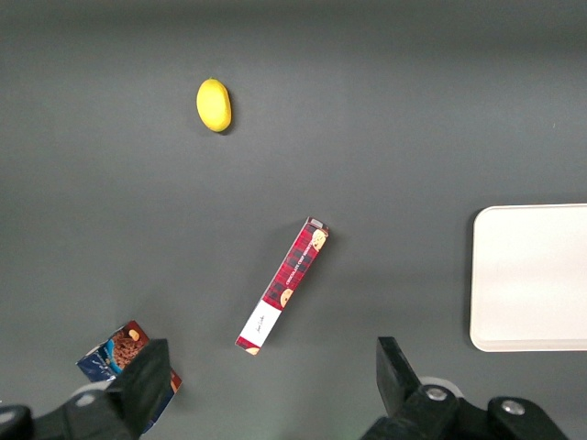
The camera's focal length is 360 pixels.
does the red box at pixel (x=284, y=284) fall within 60cm of gripper tips
Options: Yes | No
Yes
